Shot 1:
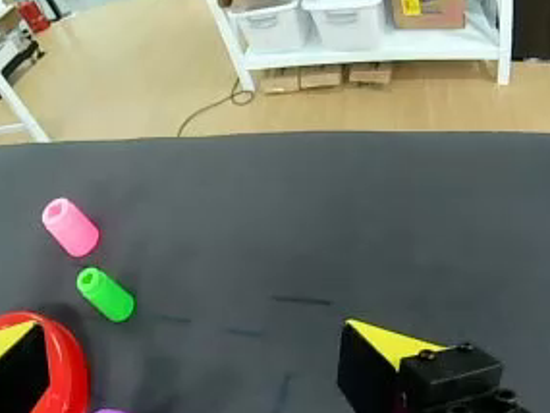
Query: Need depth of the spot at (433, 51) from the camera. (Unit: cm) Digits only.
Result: 135
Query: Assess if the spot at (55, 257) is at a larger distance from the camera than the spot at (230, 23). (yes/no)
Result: No
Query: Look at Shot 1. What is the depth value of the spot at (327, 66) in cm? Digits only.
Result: 160
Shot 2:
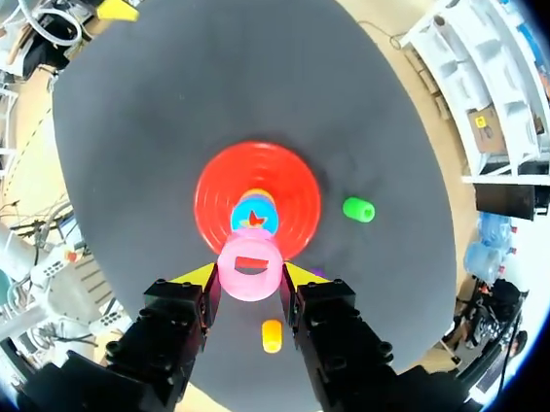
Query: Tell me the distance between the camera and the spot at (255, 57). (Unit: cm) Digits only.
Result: 26
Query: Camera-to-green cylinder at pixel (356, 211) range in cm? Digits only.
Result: 26
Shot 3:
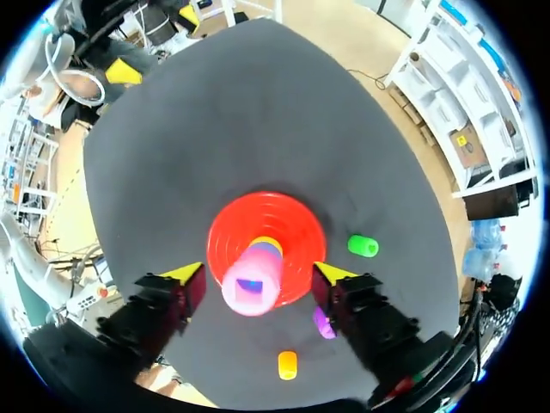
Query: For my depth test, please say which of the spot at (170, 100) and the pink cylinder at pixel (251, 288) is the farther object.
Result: spot at (170, 100)
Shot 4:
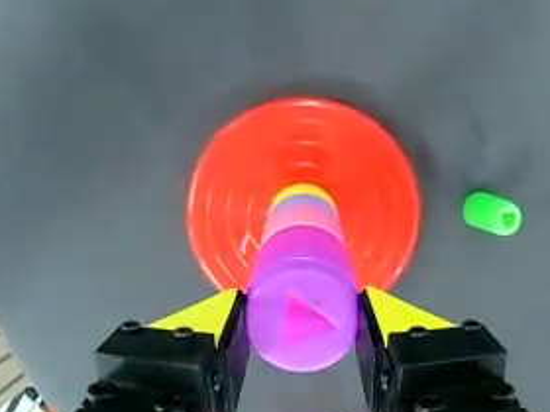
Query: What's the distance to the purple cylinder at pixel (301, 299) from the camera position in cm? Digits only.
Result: 9
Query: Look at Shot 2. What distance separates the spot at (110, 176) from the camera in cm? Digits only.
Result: 26
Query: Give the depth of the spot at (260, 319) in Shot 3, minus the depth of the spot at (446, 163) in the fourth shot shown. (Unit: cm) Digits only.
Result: -6
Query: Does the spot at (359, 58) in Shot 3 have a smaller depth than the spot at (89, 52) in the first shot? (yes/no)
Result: Yes
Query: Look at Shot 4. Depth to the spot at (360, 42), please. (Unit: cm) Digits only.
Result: 29
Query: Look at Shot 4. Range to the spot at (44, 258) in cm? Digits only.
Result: 34
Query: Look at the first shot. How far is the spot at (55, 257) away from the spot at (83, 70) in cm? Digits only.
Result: 251
